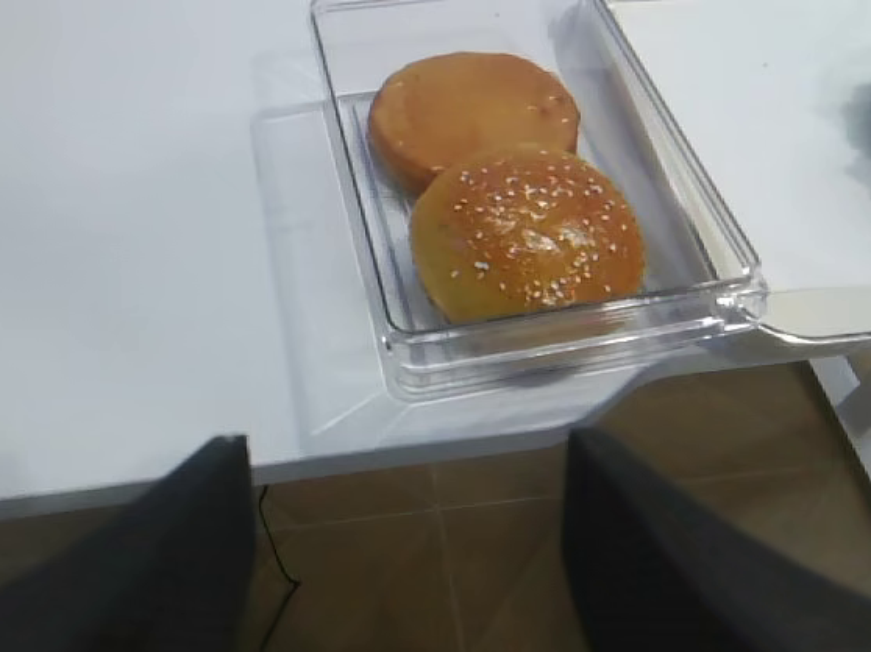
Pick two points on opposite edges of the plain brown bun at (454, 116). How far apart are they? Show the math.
True span ≈ 9.6 cm
Opposite edges: (370, 139), (565, 88)
Span in the image = √((565 − 370)² + (139 − 88)²) = 202 px
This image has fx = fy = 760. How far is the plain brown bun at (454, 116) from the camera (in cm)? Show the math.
Distance = focal length × true span / span in the image = 760 × 9.6 / 202 = 36.1 cm
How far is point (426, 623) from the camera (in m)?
1.071
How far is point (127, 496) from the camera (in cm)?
28.0
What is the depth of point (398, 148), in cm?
34.4
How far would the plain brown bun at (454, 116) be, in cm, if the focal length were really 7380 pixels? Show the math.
Distance = focal length × true span / span in the image = 7380 × 9.6 / 202 = 350.7 cm
